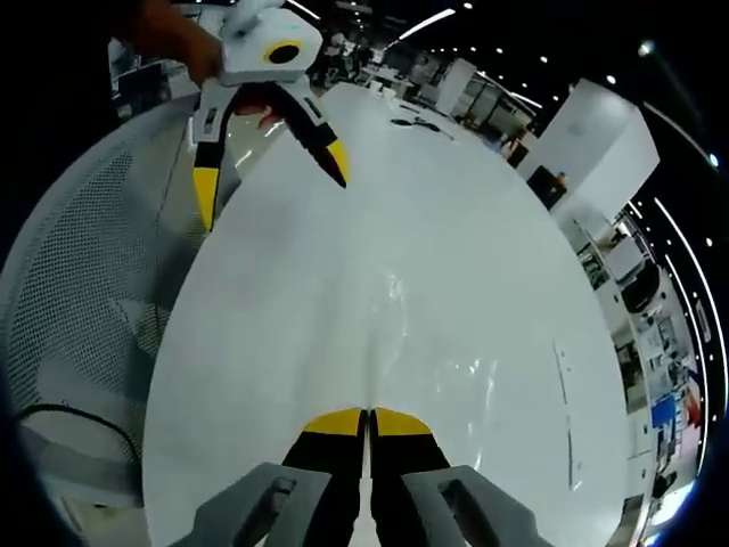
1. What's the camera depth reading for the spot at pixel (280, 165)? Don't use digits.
thirty-four centimetres
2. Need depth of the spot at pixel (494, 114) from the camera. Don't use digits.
three hundred eighty-three centimetres
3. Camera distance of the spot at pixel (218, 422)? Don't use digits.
fourteen centimetres
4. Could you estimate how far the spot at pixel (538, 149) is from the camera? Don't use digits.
two hundred ten centimetres
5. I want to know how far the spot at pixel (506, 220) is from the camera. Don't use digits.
fifty-five centimetres
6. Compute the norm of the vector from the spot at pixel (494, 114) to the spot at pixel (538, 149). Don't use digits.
two hundred ninety-seven centimetres
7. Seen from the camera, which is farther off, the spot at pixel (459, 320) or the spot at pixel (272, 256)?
the spot at pixel (459, 320)
